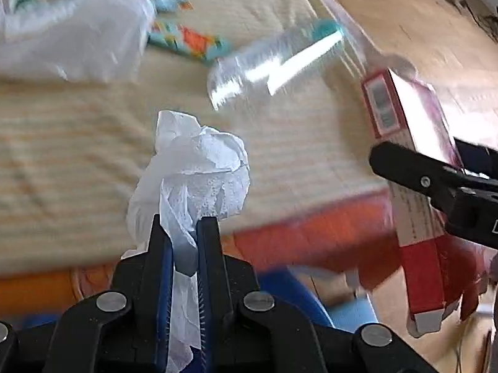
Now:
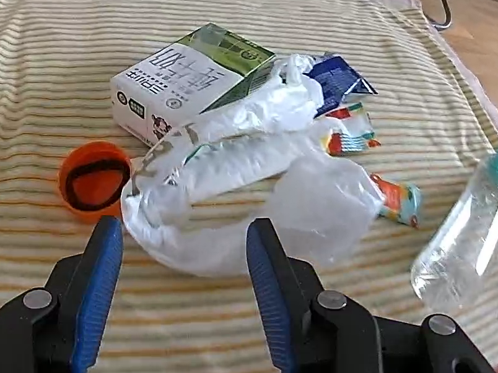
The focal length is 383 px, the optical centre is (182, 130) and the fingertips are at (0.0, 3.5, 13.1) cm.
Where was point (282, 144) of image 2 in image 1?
out of view
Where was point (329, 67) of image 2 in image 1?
out of view
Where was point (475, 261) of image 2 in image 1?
[267, 79]
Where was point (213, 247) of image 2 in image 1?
[16, 48]
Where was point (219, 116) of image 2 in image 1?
out of view
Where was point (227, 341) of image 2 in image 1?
[32, 131]
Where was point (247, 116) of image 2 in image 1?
out of view
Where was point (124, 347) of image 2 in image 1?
out of view
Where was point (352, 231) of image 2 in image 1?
[120, 25]
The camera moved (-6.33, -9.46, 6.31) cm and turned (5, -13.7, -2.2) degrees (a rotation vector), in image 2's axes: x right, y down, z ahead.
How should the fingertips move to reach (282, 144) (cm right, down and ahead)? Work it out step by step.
Same point in image 1: out of view, so can't triangulate
Depth: about 25.9 cm
Right of the camera = (x - centre x) * depth / focal length = (282 - 182) * 25.9 / 383 = 6.8 cm
Down from the camera = (y - centre y) * depth / focal length = (144 - 130) * 25.9 / 383 = 0.9 cm
From the fingertips = (right, down, depth) - fingertips = (6.8, 0.9, 25.9) - (0.0, 3.5, 13.1) = (6.8, -2.6, 12.8) cm
Would the fingertips close on that exact spot? no
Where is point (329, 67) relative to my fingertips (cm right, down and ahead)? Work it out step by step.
Same point in image 1: out of view, so can't triangulate
Depth: about 31.0 cm
Right of the camera: about 12.7 cm
Down from the camera: about -5.4 cm
From the fingertips = (right, down, depth) - fingertips = (12.7, -5.4, 31.0) - (0.0, 3.5, 13.1) = (12.7, -8.9, 17.9) cm
Would the fingertips close on that exact spot? no
